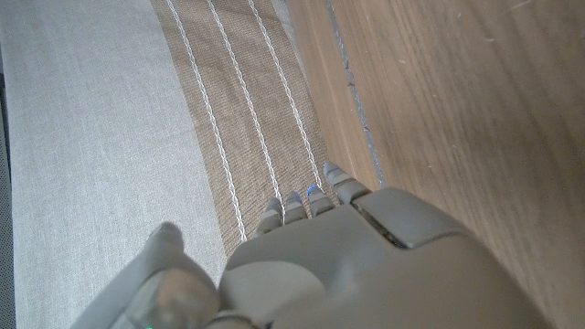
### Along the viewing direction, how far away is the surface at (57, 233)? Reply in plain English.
Estimated at 0.507m.

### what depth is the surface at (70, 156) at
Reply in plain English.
Its depth is about 0.538m.

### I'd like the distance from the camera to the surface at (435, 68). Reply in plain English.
About 0.138m from the camera.

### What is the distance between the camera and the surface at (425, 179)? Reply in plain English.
Somewhere near 0.177m.

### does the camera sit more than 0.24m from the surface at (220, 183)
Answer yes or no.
Yes.

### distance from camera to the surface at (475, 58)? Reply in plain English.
That's 0.111m.

